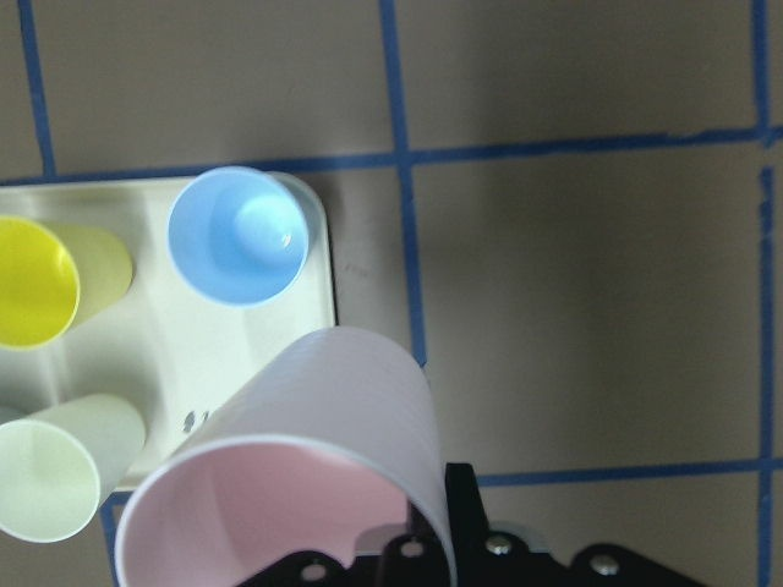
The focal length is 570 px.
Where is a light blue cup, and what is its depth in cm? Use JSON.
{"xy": [237, 226], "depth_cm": 35.3}
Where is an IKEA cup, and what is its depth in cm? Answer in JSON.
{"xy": [66, 455], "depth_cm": 32.8}
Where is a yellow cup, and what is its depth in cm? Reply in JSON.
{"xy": [86, 281], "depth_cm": 30.5}
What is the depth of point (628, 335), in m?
0.37
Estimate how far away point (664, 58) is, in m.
0.33
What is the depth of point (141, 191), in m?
0.35
